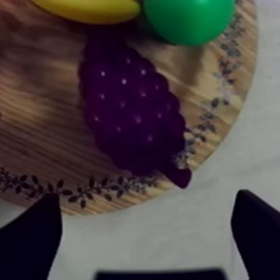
depth of the wooden board at (40, 153)
1: 245 millimetres
2: 1022 millimetres
3: 2087 millimetres
4: 501 millimetres
1
So how far away from us is the spot at (216, 184) in this picture?
1: 276 millimetres
2: 177 millimetres
1
Estimate how far from the lens the spot at (250, 186) is.
1: 185 millimetres
2: 281 millimetres
2
How do the spot at (169, 244) and the spot at (275, 53) compare, which is closer to the camera?
1: the spot at (275, 53)
2: the spot at (169, 244)
1
What is the depth value of the spot at (202, 237)?
1: 153 millimetres
2: 293 millimetres
2
In this picture, how far from the camera is the spot at (90, 238)?
1: 280 millimetres
2: 513 millimetres
3: 1725 millimetres
4: 941 millimetres
1
Say the depth of the spot at (243, 171).
1: 966 millimetres
2: 276 millimetres
3: 516 millimetres
2
